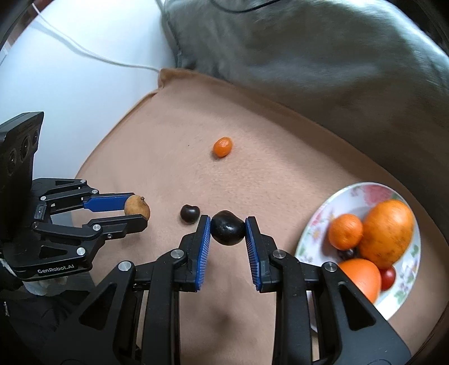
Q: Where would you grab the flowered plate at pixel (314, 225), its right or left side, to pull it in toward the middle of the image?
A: Left
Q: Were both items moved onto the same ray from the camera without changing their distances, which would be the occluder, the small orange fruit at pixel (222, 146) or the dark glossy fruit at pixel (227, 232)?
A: The dark glossy fruit
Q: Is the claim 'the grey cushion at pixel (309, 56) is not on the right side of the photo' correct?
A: No
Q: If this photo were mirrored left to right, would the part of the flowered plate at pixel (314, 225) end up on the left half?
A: Yes
